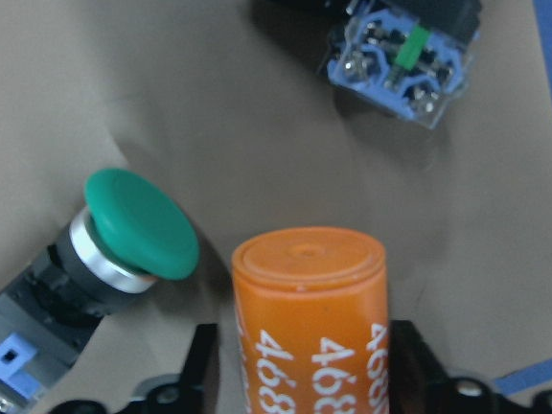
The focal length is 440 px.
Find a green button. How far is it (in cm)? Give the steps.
Pixel: (141, 224)
Endpoints: (91, 175), (189, 273)
Size in pixels = sqrt((189 - 91)**2 + (273 - 175)**2) = 139 px
Real size ~ 3.8 cm
Depth = focal length * real size / size in pixels = 440 * 3.8 / 139 = 12.0 cm
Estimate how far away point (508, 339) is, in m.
0.18
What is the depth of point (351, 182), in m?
0.16
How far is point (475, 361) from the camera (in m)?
0.18
